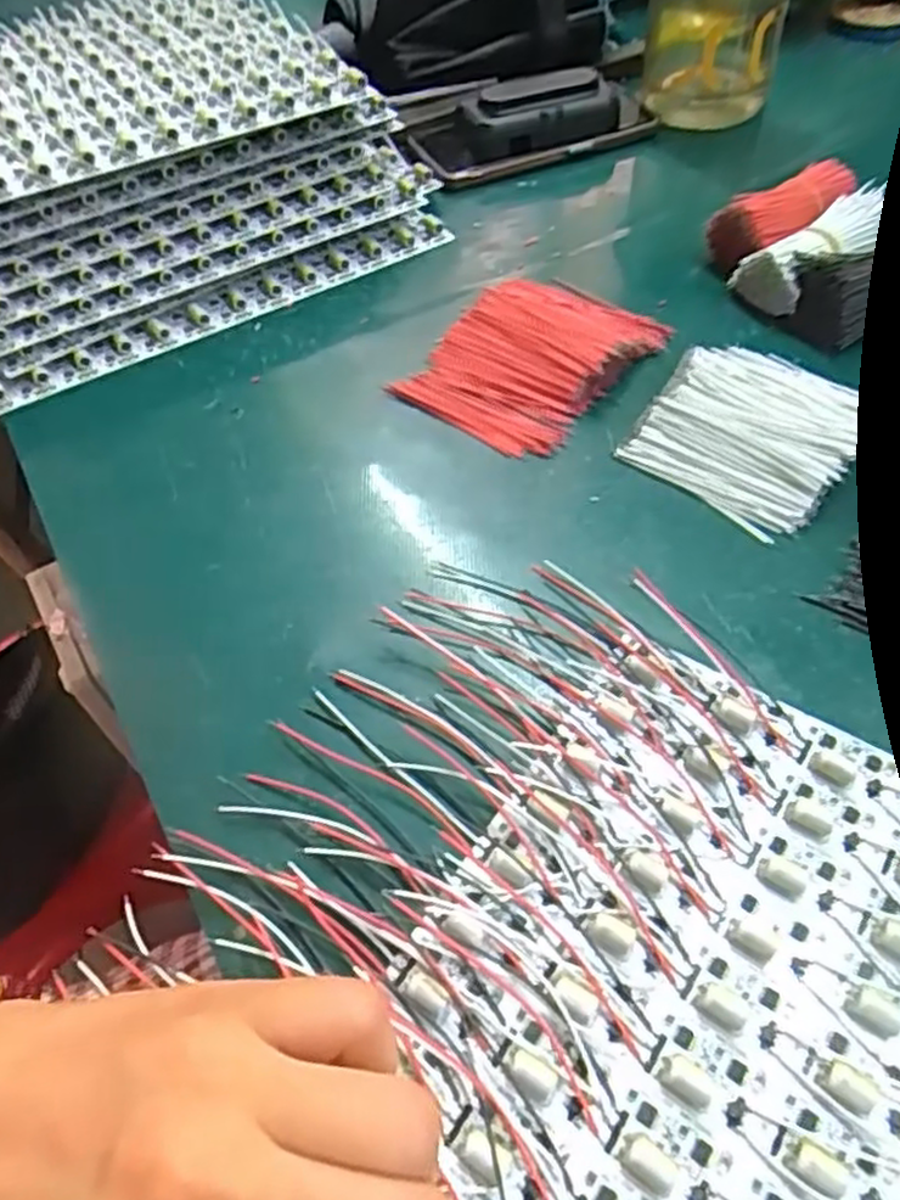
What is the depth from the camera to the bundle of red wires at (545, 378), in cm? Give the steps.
Edges: (389, 391), (669, 330)
Real size across the line of sight ≈ 14.5 cm
Apparent size = √((669 - 389)² + (391 - 330)²) = 287 px
Focal length ≈ 850 px
Distance = focal length · real size / apparent size = 850 · 14.5 / 287 = 42.9 cm
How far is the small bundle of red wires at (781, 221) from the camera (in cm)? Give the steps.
Edges: (709, 261), (852, 170)
Real size across the line of sight ≈ 9.5 cm
Apparent size = √((852 - 709)² + (261 - 170)²) = 169 px
Distance = focal length · real size / apparent size = 850 · 9.5 / 169 = 47.8 cm
